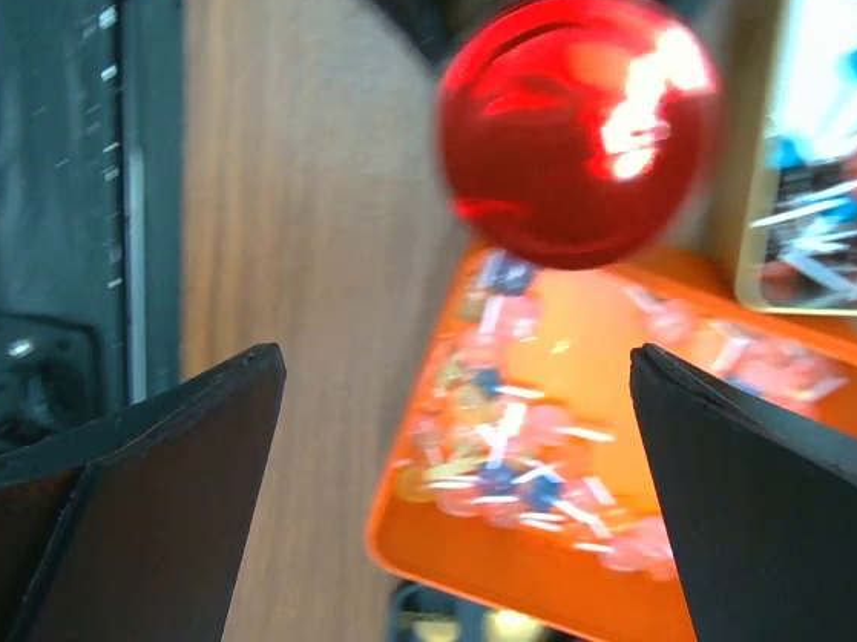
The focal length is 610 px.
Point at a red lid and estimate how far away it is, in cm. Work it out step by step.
Location: (577, 121)
Opposite edges: (439, 128), (715, 128)
Apparent size = 715 - 439 = 276 px
True size ≈ 5.9 cm
Depth = focal length × true size / apparent size = 610 × 5.9 / 276 = 13.0 cm
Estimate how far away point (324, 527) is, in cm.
36.8
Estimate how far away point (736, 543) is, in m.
0.09
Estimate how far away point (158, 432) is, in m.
0.09
